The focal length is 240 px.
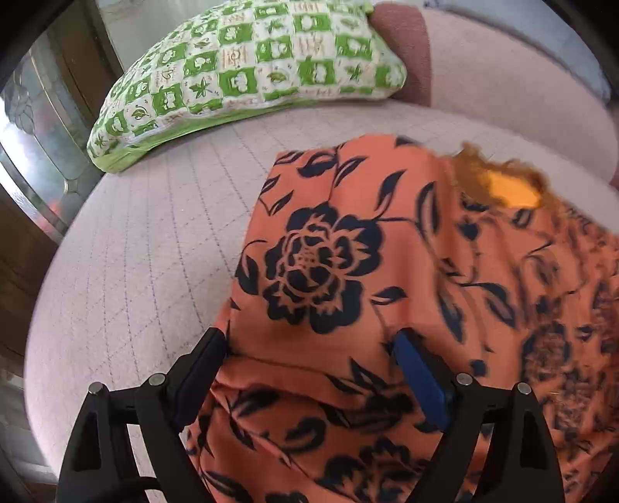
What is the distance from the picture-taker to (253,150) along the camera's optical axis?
23.9 cm

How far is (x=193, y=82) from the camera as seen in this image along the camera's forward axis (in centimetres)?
19.7

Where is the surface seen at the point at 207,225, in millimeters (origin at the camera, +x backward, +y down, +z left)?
(-187, -35, 86)

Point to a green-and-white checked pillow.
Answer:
(248, 74)

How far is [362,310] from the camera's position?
0.364ft

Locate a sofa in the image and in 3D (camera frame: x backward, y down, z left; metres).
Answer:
[155,240], at (-0.186, -0.024, 0.142)

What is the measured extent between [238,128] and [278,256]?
238 millimetres

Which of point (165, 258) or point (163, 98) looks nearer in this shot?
point (165, 258)

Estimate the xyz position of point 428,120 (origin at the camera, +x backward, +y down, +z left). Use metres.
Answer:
(-0.271, -0.216, -0.179)

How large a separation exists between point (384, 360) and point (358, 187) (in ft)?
0.317

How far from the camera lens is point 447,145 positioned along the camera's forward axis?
231 millimetres

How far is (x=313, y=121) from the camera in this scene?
0.262 m

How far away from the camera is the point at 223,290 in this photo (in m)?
0.154

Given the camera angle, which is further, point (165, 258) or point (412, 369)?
point (165, 258)

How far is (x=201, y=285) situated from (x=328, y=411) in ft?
0.388

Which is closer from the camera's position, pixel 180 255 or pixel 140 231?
pixel 180 255

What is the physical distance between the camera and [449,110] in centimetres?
30.1

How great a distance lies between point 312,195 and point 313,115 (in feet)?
0.641

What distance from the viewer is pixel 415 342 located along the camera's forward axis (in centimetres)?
9.3
